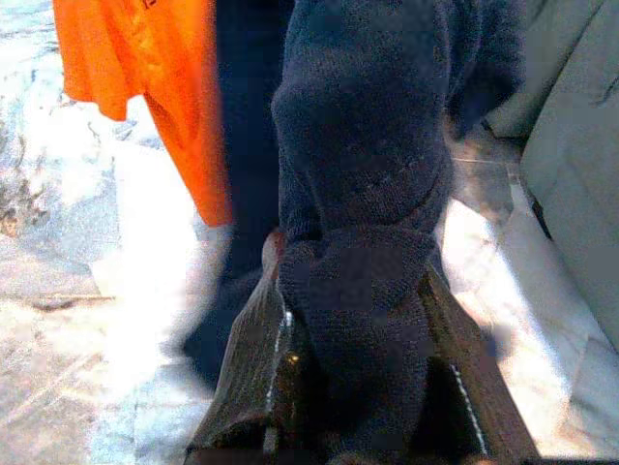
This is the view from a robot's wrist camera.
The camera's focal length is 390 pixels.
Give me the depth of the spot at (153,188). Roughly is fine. 40 inches
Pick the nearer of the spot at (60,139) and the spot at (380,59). the spot at (380,59)
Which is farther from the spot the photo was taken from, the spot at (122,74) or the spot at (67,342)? the spot at (67,342)
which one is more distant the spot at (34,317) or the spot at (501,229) the spot at (501,229)
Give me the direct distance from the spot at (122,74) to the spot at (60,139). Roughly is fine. 30 inches
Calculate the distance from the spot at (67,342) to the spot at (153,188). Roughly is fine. 17 inches
